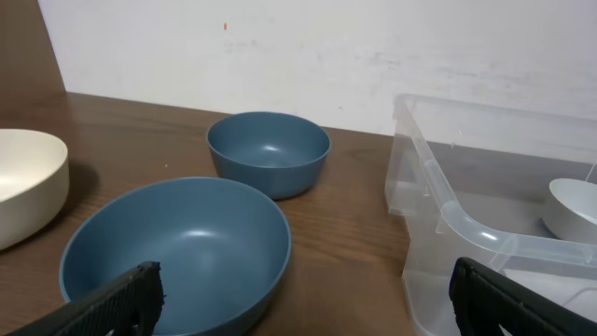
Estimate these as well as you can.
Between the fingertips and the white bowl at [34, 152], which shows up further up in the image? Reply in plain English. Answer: The white bowl at [34, 152] is further up in the image.
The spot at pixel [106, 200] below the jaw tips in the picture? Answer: No.
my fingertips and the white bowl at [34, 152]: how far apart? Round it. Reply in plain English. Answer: roughly 40 cm
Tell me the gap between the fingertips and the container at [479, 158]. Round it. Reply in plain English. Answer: It measures 41 cm.
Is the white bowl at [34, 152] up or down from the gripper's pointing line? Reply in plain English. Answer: It's down in the gripper's frame.
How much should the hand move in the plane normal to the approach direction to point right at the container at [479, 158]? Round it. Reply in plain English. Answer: You'd move 25 cm right and 10 cm down.
